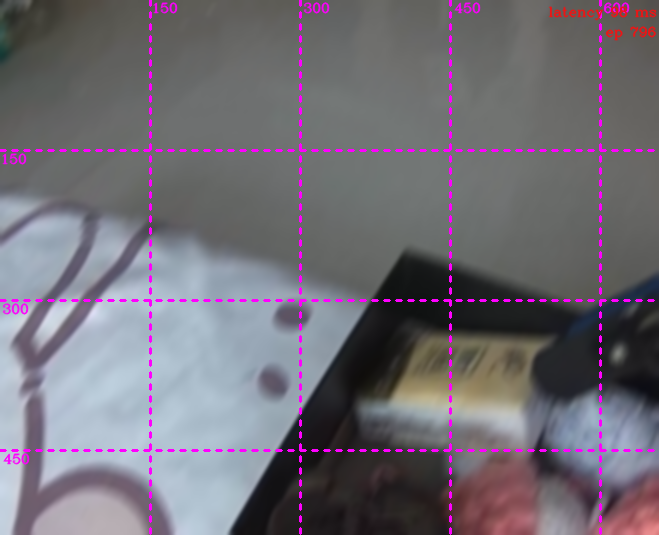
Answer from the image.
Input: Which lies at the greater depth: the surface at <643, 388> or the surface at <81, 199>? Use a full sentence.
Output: Of the pair the surface at <643, 388> and the surface at <81, 199>, the one farther out is the surface at <81, 199>.
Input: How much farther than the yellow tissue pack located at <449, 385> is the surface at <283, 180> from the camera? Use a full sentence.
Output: The distance from the camera to the surface at <283, 180> minus the distance to the yellow tissue pack located at <449, 385> comes out to 475 mm.
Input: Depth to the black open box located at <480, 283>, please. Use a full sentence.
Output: The photo places the black open box located at <480, 283> at a depth of 248 mm.
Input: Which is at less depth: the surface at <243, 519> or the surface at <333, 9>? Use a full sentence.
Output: Between the surface at <333, 9> and the surface at <243, 519>, the nearer to the camera turns out to be the surface at <243, 519>.
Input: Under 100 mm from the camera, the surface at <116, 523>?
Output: No.
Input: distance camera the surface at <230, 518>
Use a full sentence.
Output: From the viewpoint of this photo, the surface at <230, 518> is 245 mm away.
